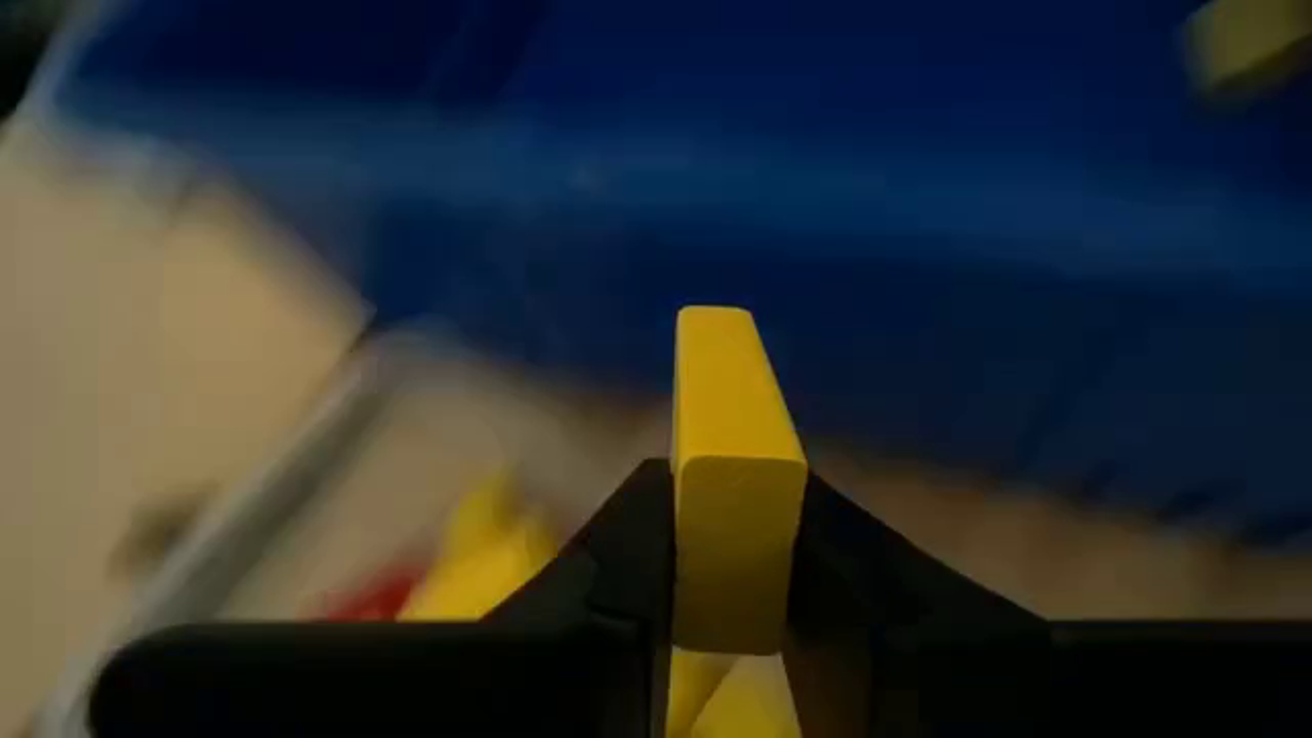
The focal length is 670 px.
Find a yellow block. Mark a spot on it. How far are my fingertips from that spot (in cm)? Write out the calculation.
Where the fingertips would meet: pixel (722, 491), depth ≈ 11.0 cm
Yellow block: pixel (741, 462), depth ≈ 7.3 cm
Ahead = object depth − fingertip depth = 7.3 − 11.0 = -3.7 cm
Right of the fingertips ≈ -0.1 cm
Down from the fingertips ≈ -0.9 cm
Distance = √(ahead² + right² + down²) = √((-3.7)² + (-0.1)² + (-0.9)²) = 3.8 cm
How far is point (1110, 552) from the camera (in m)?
0.291
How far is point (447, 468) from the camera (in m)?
0.401
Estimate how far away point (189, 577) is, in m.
0.387
